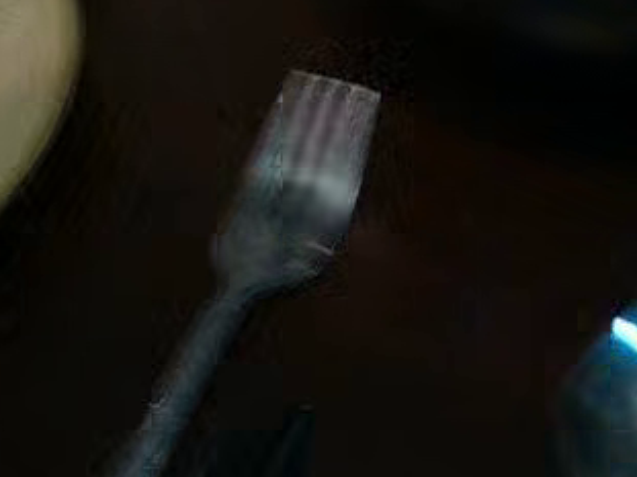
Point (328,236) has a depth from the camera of 7.2 inches.
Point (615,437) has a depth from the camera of 5.6 inches.
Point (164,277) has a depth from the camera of 7.0 inches.
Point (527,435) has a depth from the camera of 5.8 inches.
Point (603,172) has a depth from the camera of 7.6 inches.
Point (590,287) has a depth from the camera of 6.7 inches.
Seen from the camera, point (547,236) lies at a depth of 7.1 inches.
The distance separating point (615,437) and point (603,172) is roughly 2.9 inches.
